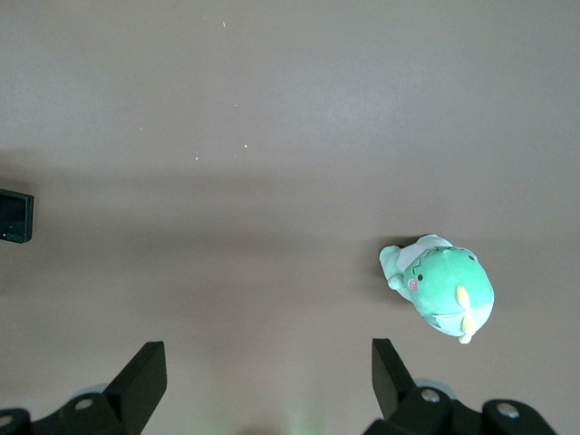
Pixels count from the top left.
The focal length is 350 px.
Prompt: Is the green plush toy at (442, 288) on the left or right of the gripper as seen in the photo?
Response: Right

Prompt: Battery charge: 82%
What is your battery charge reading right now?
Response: My battery charge reads 82%.

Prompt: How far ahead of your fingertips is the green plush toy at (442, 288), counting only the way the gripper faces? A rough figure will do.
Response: Approx. 25 centimeters

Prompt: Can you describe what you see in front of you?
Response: I see a plain greyish surface with a soft green and white toy lying on the right side. A dark, boxy object is partly visible at the left edge, and my two black gripper fingers show at the bottom.

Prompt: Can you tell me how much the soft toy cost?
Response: No, I can't tell its price from the photo.

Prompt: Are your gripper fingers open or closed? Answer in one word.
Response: Open

